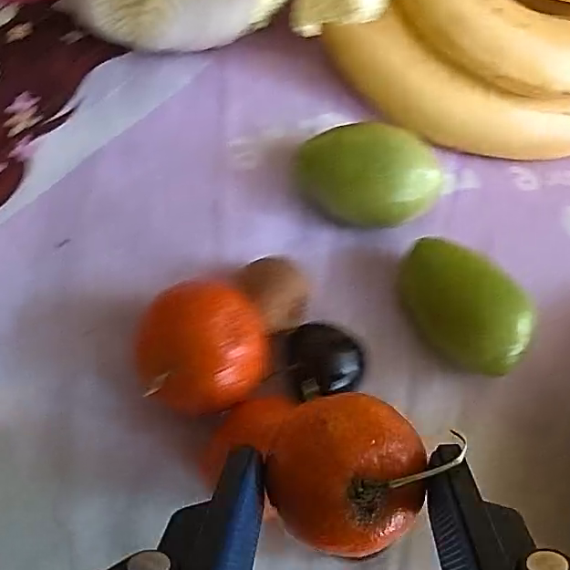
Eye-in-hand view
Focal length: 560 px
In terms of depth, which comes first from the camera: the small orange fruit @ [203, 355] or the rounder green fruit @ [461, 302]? The small orange fruit.
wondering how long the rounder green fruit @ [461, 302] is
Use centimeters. 5.2 cm.
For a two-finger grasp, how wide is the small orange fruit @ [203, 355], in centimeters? 3.9 cm.
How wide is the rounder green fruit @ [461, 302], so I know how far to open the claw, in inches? 1.4 in.
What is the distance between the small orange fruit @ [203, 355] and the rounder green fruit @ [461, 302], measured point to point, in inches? 3.4 in.
